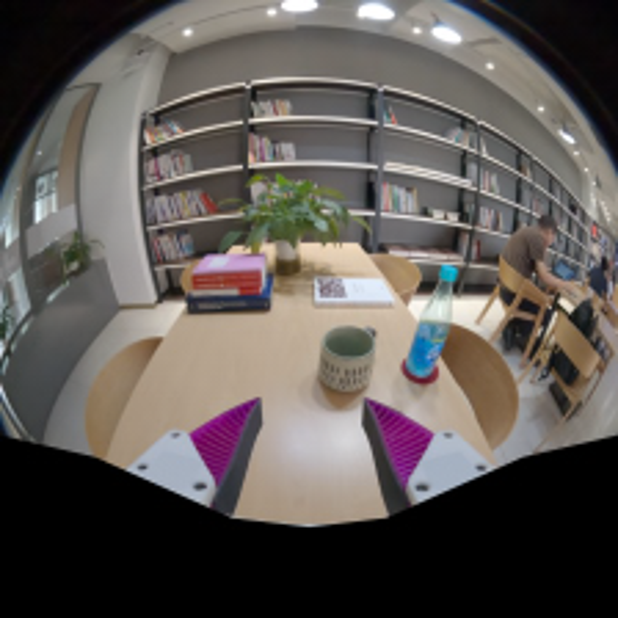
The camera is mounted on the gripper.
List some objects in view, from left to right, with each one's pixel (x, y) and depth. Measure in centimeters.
book: [194, 304]; 64.2 cm
green potted plant: [285, 213]; 71.1 cm
book: [329, 291]; 73.6 cm
green ceramic mug: [346, 365]; 38.2 cm
wooden chair: [398, 271]; 112.5 cm
blue plastic bottle: [434, 321]; 38.1 cm
wooden chair: [489, 384]; 48.4 cm

